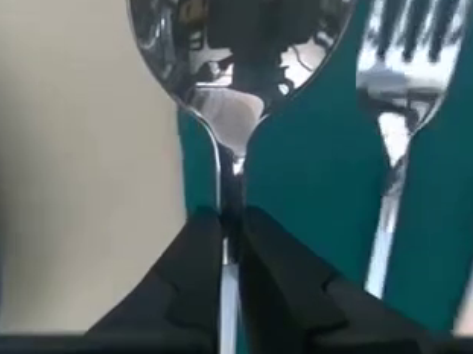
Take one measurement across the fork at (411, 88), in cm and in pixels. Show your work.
Real size ~ 2.7 cm
Endpoints: (356, 71), (443, 99)
Size in pixels = sqrt((443 - 356)**2 + (99 - 71)**2) = 91 px
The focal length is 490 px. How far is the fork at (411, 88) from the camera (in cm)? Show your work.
Depth = focal length * real size / size in pixels = 490 * 2.7 / 91 = 14.5 cm
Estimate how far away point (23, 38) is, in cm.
17.5
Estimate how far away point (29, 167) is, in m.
0.191
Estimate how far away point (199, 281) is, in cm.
6.6
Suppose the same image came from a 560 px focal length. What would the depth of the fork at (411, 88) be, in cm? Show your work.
Depth = focal length * real size / size in pixels = 560 * 2.7 / 91 = 16.6 cm
